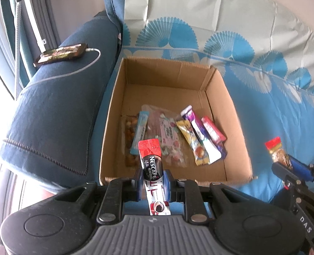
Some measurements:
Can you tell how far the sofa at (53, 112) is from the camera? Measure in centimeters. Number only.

26.3

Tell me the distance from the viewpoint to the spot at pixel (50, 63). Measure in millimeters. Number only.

325

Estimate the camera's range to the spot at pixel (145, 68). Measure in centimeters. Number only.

43.8

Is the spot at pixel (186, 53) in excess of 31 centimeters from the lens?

Yep

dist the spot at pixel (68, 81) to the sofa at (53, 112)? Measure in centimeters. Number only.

8.7

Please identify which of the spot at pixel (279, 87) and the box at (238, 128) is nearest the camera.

box at (238, 128)

